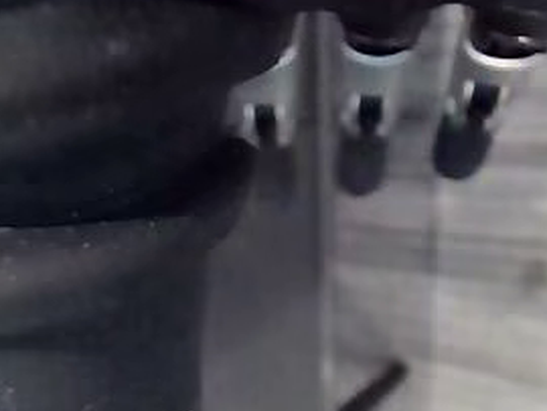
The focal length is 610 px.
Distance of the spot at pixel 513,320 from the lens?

About 656 mm

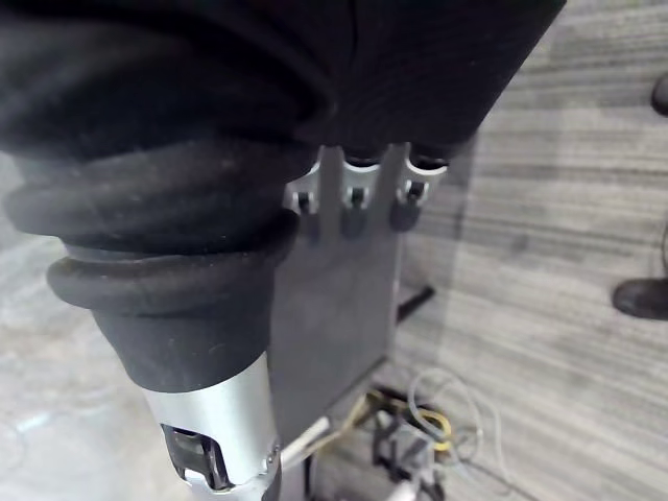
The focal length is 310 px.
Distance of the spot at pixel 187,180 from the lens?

About 46 mm

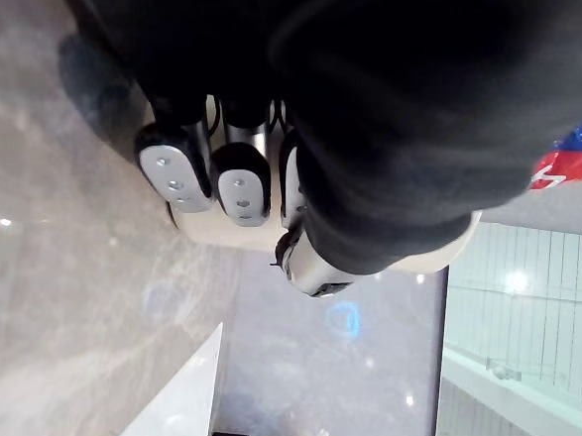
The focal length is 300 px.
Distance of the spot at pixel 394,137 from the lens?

About 58 mm

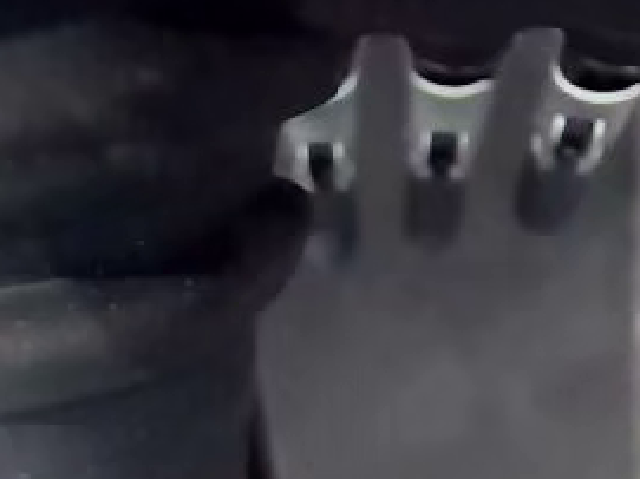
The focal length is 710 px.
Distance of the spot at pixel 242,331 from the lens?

About 68 mm

